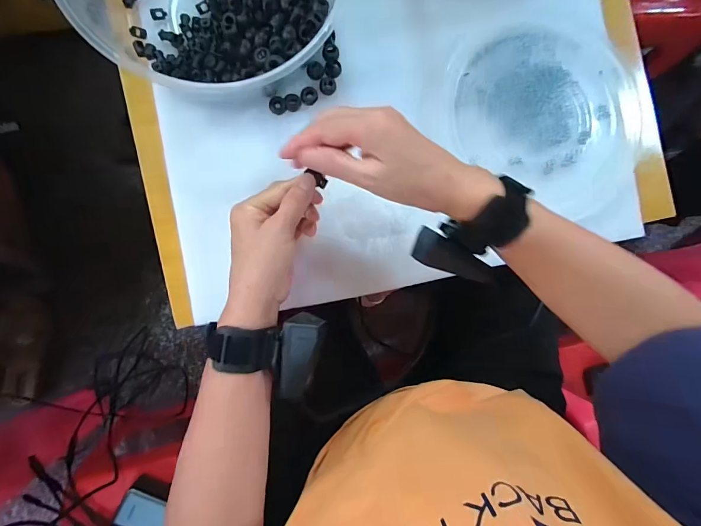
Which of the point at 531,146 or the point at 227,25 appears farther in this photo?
the point at 531,146

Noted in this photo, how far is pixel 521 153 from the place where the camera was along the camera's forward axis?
0.431 metres

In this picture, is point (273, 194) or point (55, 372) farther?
point (55, 372)

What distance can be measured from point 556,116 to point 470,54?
0.415 ft

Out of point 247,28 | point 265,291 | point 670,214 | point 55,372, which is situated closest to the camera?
point 265,291

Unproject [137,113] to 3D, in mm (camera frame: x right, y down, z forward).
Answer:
(-224, -157, 383)

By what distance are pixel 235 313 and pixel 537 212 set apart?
26.5cm

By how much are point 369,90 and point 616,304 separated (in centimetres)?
31.9

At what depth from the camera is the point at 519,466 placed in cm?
25.6

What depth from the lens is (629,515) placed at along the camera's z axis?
19.8cm

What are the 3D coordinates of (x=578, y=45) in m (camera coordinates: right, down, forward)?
(0.280, -0.266, 0.447)

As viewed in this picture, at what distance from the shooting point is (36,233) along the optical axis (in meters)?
0.836

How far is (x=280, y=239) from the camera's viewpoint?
0.314 m

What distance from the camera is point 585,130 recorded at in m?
0.440

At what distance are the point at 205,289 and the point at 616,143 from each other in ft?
1.672

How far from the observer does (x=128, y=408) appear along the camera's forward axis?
2.882ft

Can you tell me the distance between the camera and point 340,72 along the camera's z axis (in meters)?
0.401

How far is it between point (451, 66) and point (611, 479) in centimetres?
40.6

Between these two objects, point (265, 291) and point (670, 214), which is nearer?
point (265, 291)

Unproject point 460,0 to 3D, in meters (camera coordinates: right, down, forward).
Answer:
(0.127, -0.302, 0.420)

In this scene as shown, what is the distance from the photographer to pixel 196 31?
1.253 ft

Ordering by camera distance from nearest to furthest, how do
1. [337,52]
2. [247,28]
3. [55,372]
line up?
[247,28], [337,52], [55,372]

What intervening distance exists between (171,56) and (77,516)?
0.716 metres
